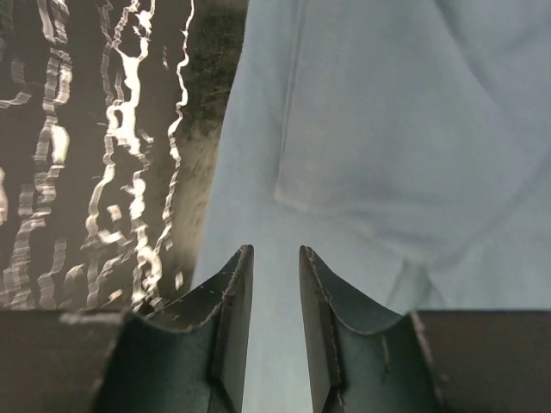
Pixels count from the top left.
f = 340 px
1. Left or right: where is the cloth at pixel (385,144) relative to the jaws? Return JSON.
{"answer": "right"}
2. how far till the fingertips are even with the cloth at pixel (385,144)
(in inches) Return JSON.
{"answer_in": 2.7}
